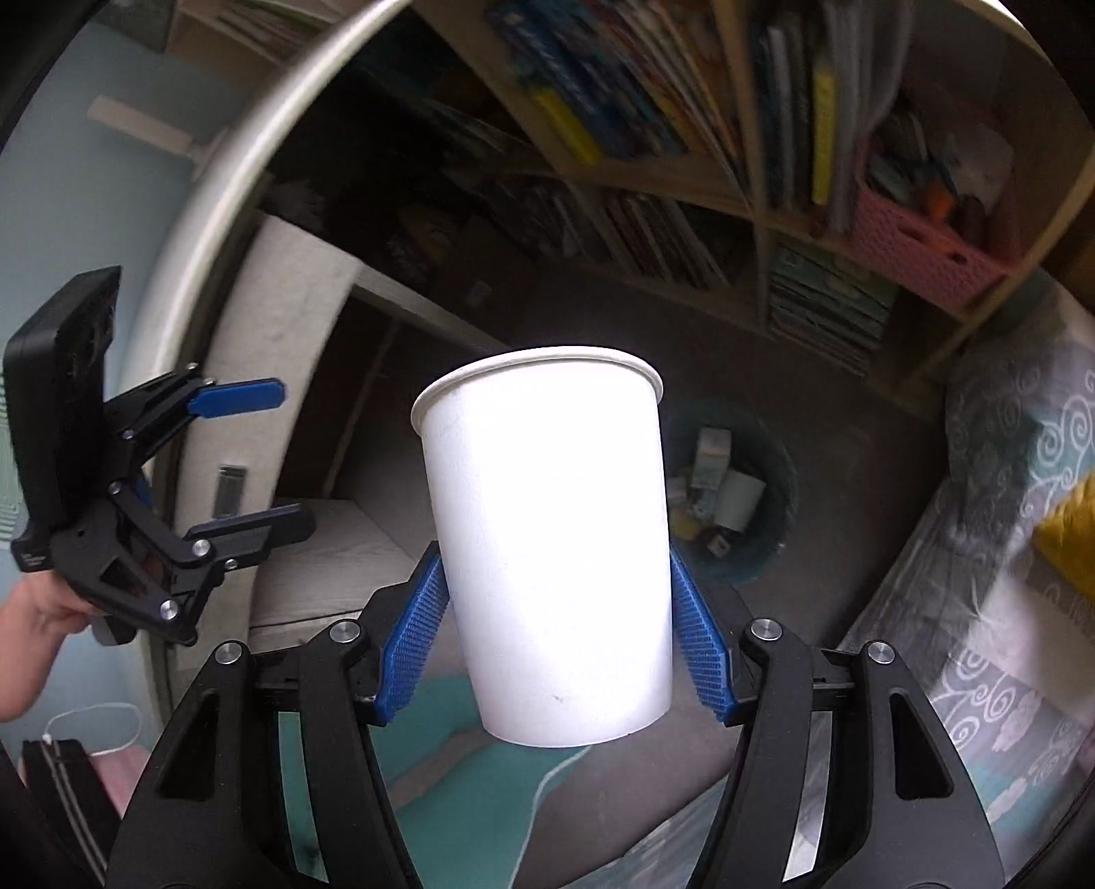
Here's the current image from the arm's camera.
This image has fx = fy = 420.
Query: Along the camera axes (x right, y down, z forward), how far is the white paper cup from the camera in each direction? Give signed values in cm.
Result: (-0.2, 1.6, 8.5)
